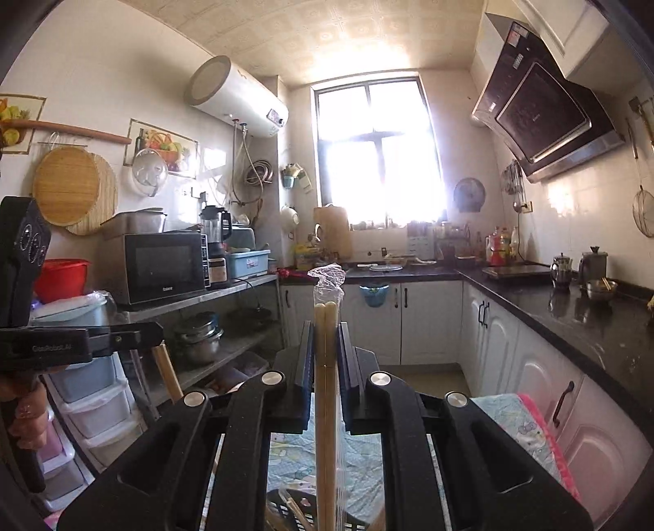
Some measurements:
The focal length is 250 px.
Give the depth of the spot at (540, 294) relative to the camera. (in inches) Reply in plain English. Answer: From the viewpoint of this photo, the spot at (540, 294) is 26.6 inches away.
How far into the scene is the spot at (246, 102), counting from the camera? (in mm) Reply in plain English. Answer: From the lens, the spot at (246, 102) is about 1397 millimetres away.
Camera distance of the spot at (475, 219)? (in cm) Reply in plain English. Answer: The distance from the camera to the spot at (475, 219) is 178.1 centimetres.
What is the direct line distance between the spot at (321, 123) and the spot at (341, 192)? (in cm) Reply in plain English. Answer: Taking depth into account, the spot at (321, 123) and the spot at (341, 192) are 82.3 centimetres apart.
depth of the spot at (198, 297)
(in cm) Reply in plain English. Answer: In this image, the depth of the spot at (198, 297) is roughly 102.4 centimetres.
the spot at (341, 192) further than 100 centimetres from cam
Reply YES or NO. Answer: YES.
